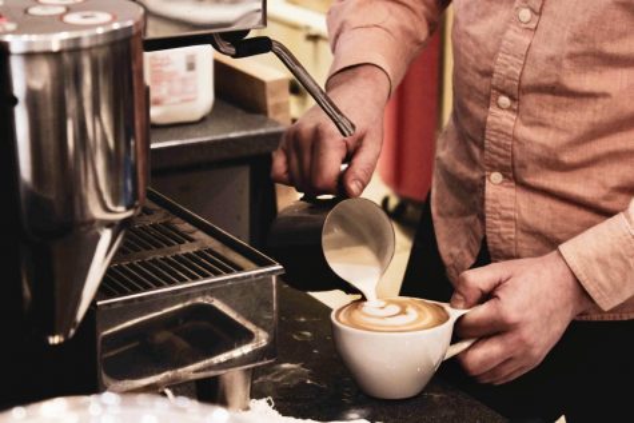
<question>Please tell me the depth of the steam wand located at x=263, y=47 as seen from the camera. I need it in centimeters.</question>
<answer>around 154.4 centimeters</answer>
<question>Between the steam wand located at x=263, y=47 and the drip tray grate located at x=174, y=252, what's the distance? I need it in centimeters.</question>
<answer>around 22.8 centimeters</answer>
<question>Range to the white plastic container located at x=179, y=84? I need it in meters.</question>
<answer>around 2.467 meters</answer>
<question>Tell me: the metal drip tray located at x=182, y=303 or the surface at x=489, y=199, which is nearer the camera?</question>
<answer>the metal drip tray located at x=182, y=303</answer>
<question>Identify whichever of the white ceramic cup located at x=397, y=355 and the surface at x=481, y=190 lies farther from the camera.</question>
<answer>the surface at x=481, y=190</answer>
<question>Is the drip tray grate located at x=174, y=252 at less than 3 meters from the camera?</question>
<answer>yes</answer>
